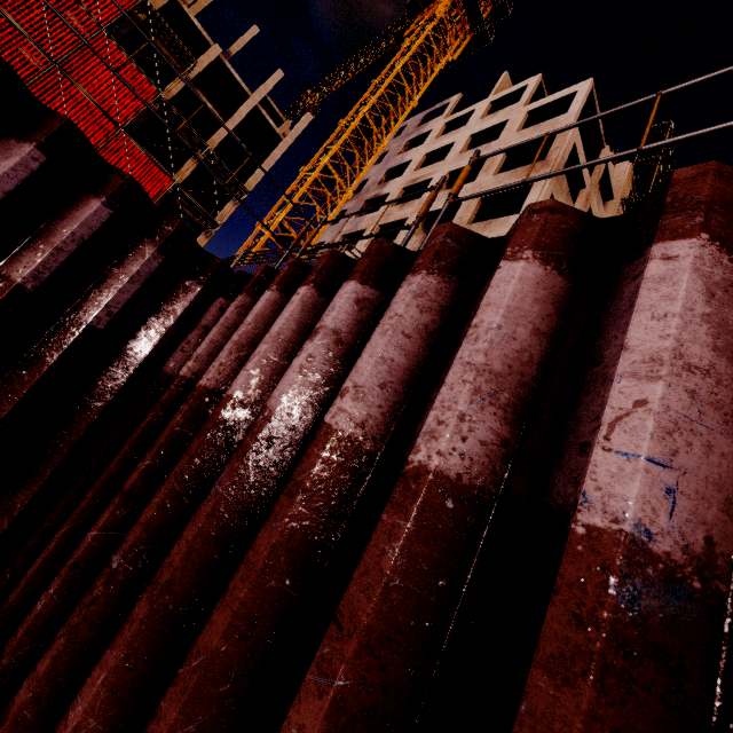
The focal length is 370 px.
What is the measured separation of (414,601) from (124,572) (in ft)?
5.50

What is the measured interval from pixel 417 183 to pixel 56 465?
91.5 ft

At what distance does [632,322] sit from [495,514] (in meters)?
0.67

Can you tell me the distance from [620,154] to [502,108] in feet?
107

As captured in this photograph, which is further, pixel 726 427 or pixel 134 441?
pixel 134 441

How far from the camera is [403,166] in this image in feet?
102

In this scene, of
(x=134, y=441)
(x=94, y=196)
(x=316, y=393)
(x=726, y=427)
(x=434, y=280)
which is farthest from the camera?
(x=94, y=196)

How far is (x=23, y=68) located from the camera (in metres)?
20.7

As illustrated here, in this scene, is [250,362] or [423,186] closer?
[250,362]

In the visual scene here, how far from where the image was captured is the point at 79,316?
3.05 metres

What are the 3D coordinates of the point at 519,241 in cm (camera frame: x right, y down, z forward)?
(63, -52, 151)

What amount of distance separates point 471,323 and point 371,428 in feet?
1.89

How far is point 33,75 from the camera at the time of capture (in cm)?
2097

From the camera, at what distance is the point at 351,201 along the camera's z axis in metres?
32.2

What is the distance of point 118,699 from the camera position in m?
1.43

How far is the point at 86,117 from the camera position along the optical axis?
24.4 metres

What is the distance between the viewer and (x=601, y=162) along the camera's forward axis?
2059mm

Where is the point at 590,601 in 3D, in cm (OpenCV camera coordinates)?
(45, 48, 74)

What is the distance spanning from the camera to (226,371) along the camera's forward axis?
104 inches

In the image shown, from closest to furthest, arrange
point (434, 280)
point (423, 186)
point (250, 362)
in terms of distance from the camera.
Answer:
point (434, 280) → point (250, 362) → point (423, 186)

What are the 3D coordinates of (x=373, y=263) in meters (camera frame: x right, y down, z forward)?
(0.04, -0.62, 2.20)

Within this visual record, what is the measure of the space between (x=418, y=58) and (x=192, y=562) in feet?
112

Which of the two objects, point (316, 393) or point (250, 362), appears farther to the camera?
point (250, 362)
